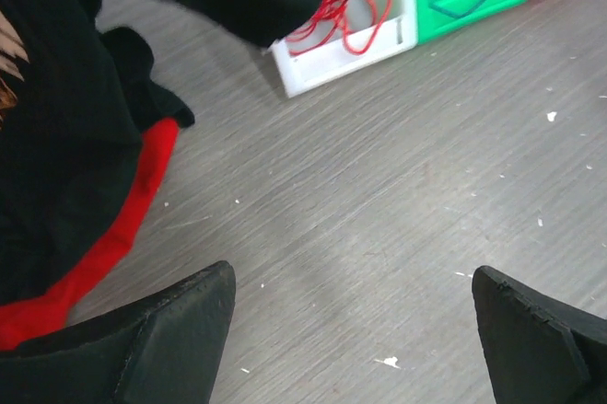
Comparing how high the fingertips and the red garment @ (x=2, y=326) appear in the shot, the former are higher.
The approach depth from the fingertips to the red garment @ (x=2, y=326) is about 3.6 cm.
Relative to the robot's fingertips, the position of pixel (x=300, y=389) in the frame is lower.
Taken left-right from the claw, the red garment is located 23.9 cm left.
